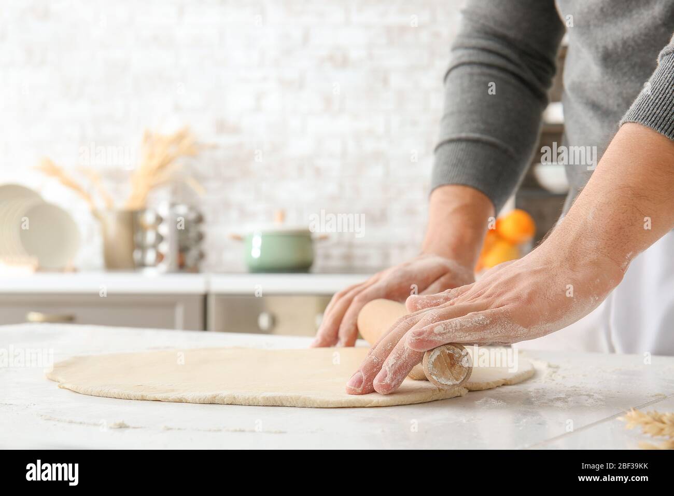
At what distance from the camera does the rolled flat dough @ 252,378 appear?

That's 81.3 centimeters.

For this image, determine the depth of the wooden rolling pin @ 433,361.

74.9 centimeters.

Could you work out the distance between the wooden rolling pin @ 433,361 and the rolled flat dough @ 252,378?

Somewhere around 15.3 centimeters.

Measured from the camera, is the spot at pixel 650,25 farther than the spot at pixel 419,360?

Yes

